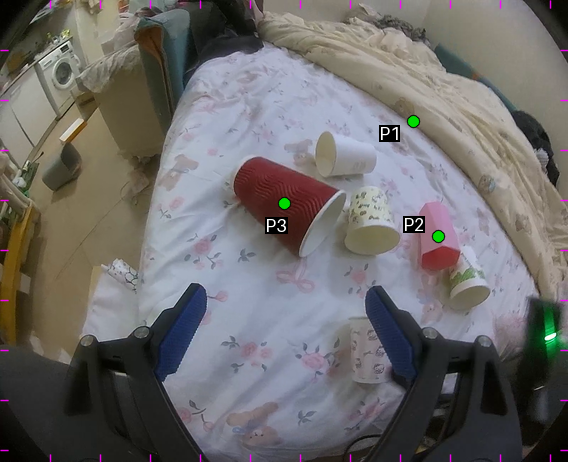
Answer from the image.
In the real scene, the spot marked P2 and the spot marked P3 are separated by 8.6 in, point to point.
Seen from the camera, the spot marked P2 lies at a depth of 9.8 in.
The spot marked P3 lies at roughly 8.8 in from the camera.
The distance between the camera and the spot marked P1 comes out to 17.5 in.
